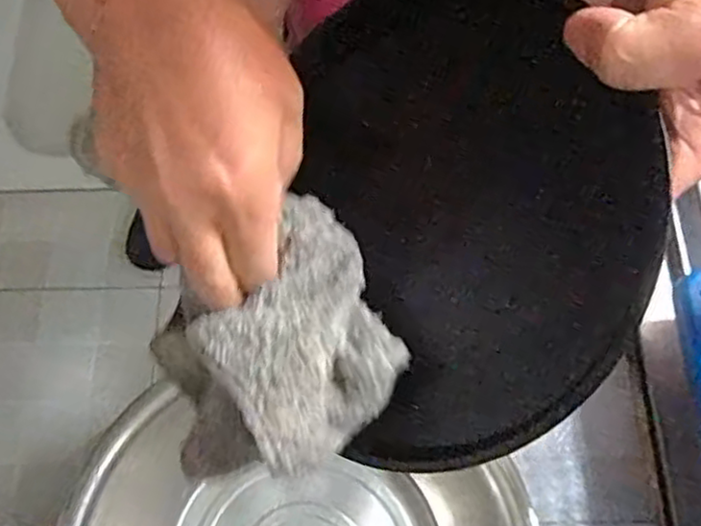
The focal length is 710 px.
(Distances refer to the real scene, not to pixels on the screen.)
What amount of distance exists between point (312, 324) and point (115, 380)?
2.056ft

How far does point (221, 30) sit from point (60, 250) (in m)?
0.764

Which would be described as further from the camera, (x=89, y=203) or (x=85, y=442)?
(x=89, y=203)

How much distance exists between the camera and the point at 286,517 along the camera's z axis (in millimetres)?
803

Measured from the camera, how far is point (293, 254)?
1.134 feet

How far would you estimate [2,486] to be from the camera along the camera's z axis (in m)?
0.814

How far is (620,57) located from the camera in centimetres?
26.5

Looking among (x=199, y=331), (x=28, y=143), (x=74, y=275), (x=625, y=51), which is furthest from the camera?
(x=28, y=143)

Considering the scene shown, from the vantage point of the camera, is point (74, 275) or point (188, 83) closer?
point (188, 83)

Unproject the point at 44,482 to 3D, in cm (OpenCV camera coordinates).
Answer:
(-35.5, 25.5, 81.4)

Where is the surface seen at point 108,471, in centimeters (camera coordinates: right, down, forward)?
(-24.2, 20.9, 70.3)

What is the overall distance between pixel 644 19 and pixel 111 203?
0.851 m

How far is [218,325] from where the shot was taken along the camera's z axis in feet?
1.119

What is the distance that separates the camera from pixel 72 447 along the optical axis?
2.746ft

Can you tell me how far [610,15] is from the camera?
272 mm

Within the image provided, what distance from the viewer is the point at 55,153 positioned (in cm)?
115.2

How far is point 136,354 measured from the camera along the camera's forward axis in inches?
34.80

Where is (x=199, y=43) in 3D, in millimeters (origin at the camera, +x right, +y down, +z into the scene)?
(-61, -88, 286)

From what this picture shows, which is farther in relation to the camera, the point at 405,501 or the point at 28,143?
the point at 28,143

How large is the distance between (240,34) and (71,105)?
99.9 cm

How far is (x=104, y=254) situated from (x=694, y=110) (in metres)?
0.828

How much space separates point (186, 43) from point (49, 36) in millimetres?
1011

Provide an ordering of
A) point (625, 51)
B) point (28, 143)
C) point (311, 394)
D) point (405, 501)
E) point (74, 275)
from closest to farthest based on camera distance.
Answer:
1. point (625, 51)
2. point (311, 394)
3. point (405, 501)
4. point (74, 275)
5. point (28, 143)
